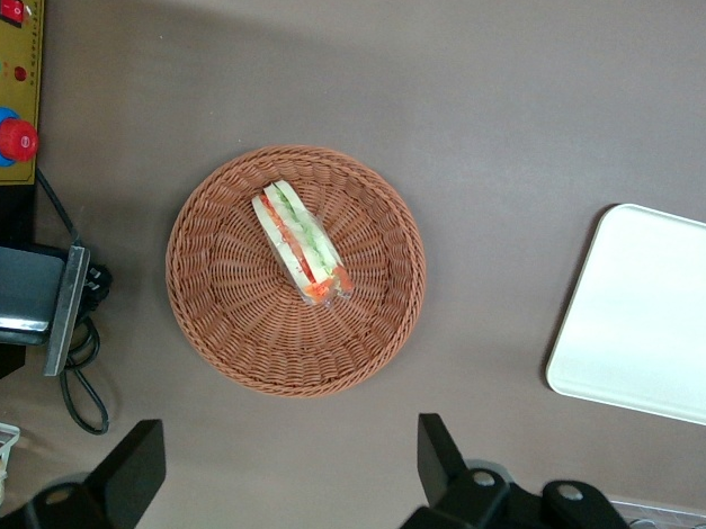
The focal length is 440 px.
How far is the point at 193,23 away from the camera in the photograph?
492mm

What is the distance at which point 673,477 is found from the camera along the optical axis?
2.059 ft

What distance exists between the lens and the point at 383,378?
581 millimetres

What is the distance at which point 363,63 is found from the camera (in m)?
0.507

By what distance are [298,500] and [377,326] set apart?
0.943 feet

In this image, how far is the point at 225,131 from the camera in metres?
0.514

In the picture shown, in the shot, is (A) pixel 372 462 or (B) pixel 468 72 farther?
(A) pixel 372 462

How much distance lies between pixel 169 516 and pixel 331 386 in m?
0.323

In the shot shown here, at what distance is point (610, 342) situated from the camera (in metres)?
0.583

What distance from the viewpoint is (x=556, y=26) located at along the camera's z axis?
1.669 feet

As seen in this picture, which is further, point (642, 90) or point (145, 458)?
point (642, 90)

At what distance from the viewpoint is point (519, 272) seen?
562mm

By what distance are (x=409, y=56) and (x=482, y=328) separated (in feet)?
1.142

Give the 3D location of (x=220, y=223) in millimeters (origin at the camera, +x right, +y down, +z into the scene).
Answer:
(-158, -49, 521)

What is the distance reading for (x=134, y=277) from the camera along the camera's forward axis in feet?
1.777

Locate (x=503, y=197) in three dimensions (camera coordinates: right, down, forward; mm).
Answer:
(188, -83, 543)

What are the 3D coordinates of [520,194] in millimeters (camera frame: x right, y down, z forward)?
(209, -88, 543)

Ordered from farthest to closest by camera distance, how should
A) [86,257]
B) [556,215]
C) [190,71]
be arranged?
[556,215] > [190,71] > [86,257]

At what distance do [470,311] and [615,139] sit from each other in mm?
277

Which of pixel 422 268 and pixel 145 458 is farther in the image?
pixel 422 268

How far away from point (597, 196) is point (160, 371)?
23.75 inches

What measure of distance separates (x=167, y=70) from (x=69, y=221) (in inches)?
8.40

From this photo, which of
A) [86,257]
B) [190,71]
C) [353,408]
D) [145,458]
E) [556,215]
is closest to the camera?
[145,458]
